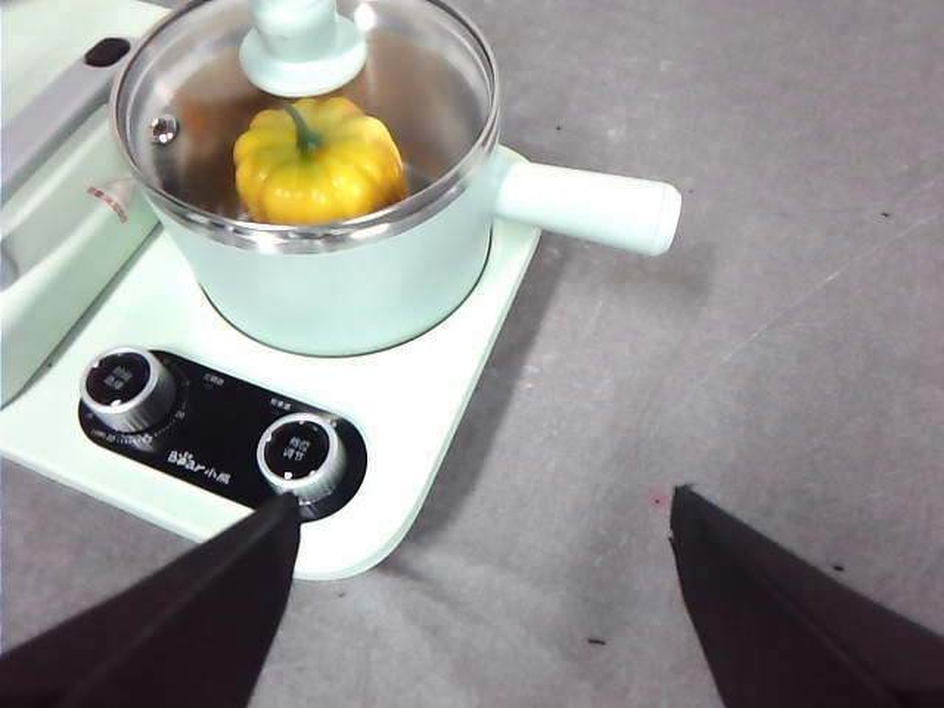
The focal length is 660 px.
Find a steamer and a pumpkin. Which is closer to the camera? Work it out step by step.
Steamer: pixel (356, 279), depth ≈ 26.7 cm
Pumpkin: pixel (319, 160), depth ≈ 31.1 cm
Depths: 26.7 < 31.1
Closer to the camera: steamer
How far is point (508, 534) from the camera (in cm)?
33.3
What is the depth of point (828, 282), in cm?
41.5
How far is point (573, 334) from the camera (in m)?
0.393
